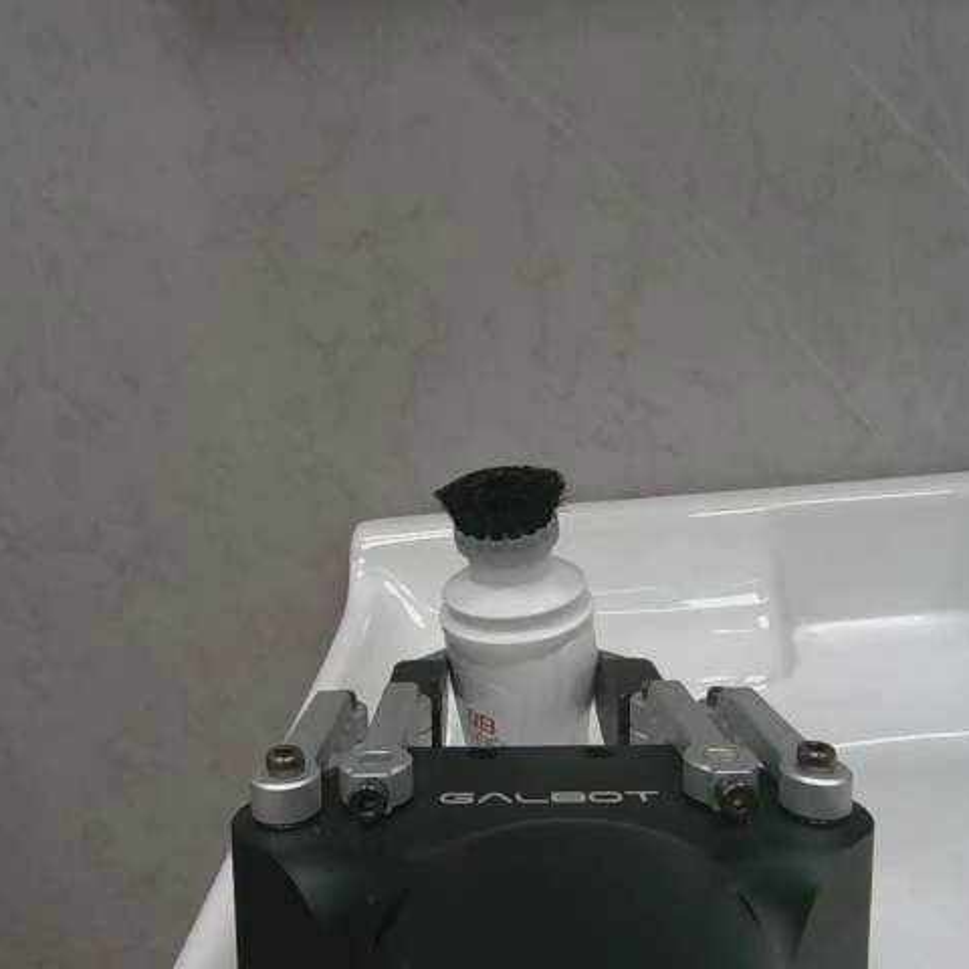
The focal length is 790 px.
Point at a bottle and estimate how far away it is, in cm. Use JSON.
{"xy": [515, 606], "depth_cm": 18.8}
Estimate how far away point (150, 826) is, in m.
0.508
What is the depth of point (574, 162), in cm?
37.6
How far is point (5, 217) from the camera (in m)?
0.395
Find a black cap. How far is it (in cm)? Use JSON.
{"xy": [493, 503], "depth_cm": 19.0}
